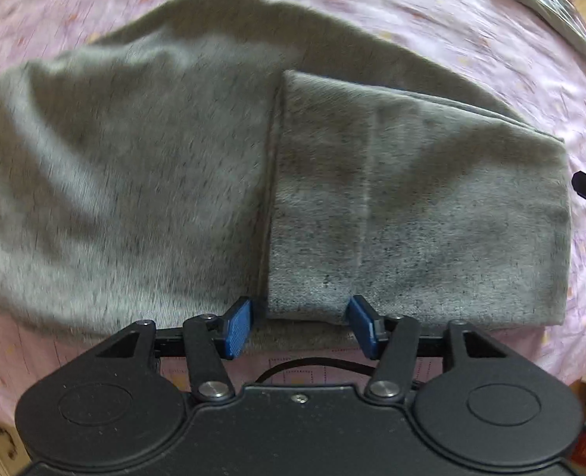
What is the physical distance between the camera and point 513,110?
18.1 centimetres

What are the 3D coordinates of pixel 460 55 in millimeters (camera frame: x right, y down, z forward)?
(152, -168, 194)

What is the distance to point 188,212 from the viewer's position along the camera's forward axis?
14.9 centimetres

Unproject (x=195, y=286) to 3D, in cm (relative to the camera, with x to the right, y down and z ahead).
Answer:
(-5.4, 2.7, 15.3)

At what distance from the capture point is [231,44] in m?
0.149

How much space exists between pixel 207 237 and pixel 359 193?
0.082 metres

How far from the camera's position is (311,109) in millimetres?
146

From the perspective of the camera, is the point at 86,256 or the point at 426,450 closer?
the point at 426,450

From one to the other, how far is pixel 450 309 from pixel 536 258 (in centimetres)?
10.4

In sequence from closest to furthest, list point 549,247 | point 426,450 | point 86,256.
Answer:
point 426,450 → point 86,256 → point 549,247

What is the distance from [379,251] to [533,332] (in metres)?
0.187

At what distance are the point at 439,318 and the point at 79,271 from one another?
0.203m

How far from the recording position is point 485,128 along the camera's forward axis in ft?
0.520

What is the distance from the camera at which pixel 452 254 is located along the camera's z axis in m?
0.154

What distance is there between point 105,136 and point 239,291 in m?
0.120

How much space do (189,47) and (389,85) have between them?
0.431ft

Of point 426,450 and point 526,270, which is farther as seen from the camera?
point 526,270

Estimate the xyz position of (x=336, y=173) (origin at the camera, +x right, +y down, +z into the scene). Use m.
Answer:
(0.022, -0.032, 0.143)

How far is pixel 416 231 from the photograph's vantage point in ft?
0.481

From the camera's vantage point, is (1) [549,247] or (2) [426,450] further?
(1) [549,247]

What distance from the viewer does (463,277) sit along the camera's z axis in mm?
153

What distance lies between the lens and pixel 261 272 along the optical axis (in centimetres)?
15.3

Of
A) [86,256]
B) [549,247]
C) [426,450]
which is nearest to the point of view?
[426,450]
